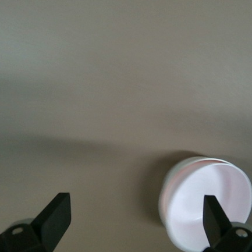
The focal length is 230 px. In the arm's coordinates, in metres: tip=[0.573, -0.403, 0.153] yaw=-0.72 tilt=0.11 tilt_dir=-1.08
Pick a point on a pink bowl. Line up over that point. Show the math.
Pink bowl: at (190, 203)
Going straight down, the gripper lands at: (133, 153)
Gap right in the image ~ 0.073 m
Gap up in the image ~ -0.061 m
Image right, in the arm's axes = (cos(yaw), sin(yaw)) = (cos(-0.72), sin(-0.72)) = (0.752, -0.659)
Image up, in the arm's axes = (-sin(yaw), cos(yaw)) = (0.659, 0.752)
Move = gap right * image right + gap up * image up = 0.073 * (0.752, -0.659) + (-0.061) * (0.659, 0.752) = (0.015, -0.094) m
New position = tip + move = (0.573, -0.403) + (0.015, -0.094) = (0.588, -0.497) m
Distance to move = sqrt(0.015**2 + (-0.094)**2) = 0.095 m
Already lined up (within 0.02 m)? 0.095 >= 0.02, so no
